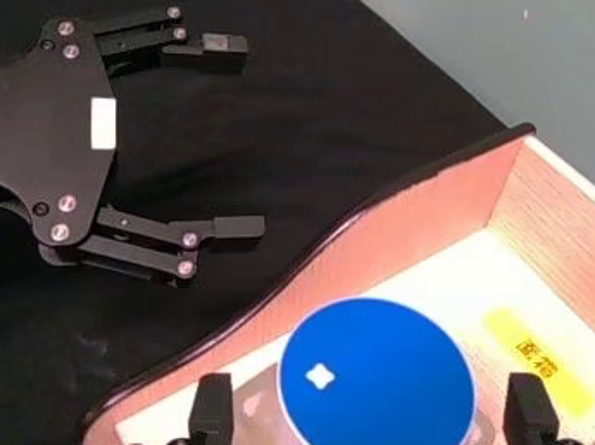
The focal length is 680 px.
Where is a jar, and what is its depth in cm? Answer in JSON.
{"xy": [376, 388], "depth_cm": 17.8}
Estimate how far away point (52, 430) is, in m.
0.295
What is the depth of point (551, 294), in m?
0.279
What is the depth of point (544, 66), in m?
0.459
